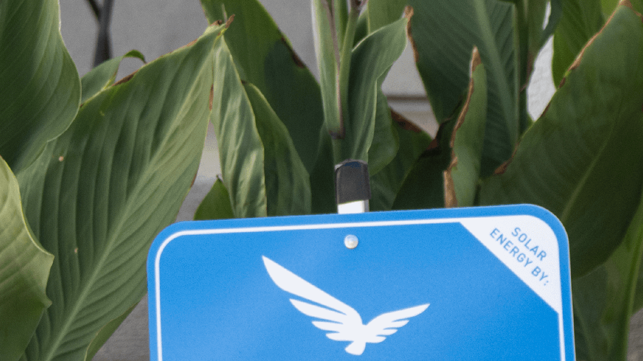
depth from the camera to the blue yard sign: 93.1 cm
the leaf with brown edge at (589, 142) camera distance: 115.5 cm
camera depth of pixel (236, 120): 110.8 cm
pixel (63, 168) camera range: 111.5 cm
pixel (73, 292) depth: 114.0 cm
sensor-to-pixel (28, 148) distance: 112.8 cm
